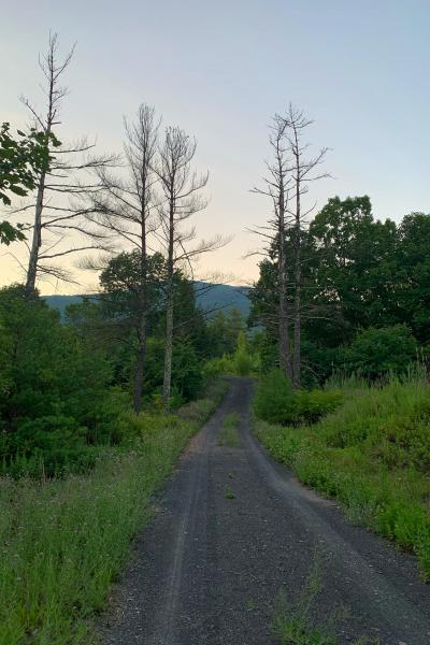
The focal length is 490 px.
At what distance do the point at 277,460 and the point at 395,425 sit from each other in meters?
3.83

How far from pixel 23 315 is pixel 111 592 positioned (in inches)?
312

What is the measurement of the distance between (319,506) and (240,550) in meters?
3.02

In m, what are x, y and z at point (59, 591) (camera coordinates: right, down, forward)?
(-1.36, 2.36, 4.26)

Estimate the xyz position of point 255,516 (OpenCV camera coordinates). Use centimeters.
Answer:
(67, 324, 809)

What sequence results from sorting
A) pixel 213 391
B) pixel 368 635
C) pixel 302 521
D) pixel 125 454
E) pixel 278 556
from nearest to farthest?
pixel 368 635 → pixel 278 556 → pixel 302 521 → pixel 125 454 → pixel 213 391

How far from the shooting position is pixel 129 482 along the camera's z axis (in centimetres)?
857

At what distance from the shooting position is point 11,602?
402cm

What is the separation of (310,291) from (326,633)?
36694mm

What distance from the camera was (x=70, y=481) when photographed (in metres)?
8.12

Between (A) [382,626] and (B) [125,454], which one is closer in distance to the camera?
(A) [382,626]

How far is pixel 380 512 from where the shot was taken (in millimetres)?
7695

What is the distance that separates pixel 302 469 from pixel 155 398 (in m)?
20.5

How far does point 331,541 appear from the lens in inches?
266

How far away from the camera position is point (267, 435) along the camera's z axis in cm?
1920

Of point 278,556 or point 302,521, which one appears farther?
point 302,521

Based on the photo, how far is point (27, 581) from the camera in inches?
172

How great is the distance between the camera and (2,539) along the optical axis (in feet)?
17.3

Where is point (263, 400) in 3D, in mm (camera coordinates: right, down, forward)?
(2355, 3752, 23359)

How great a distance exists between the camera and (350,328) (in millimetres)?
38531

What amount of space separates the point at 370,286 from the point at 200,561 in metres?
34.4

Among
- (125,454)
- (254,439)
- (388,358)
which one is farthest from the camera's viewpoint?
(388,358)
